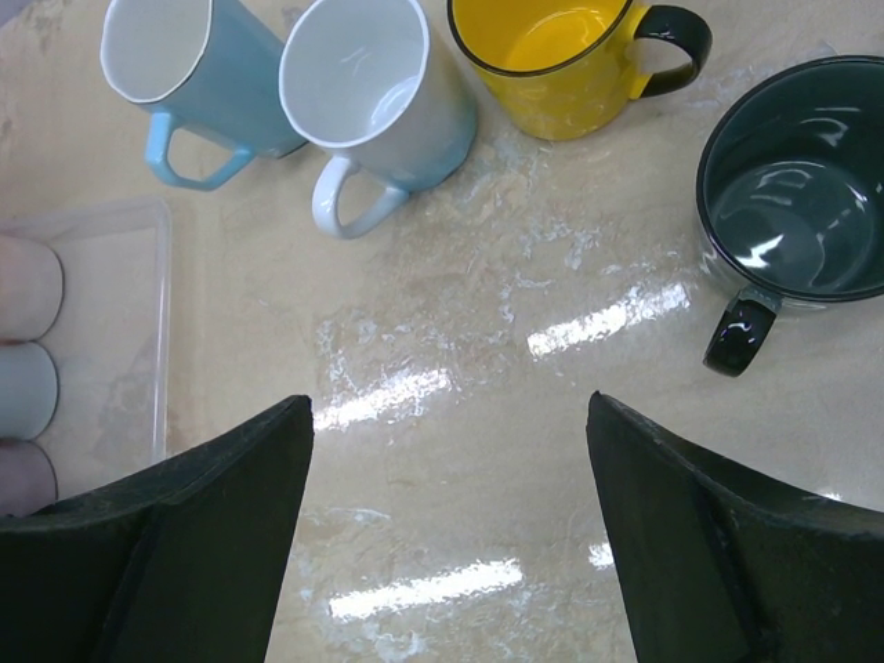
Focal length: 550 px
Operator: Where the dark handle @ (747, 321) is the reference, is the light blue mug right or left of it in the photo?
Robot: left
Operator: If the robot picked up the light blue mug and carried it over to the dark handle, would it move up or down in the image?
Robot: down
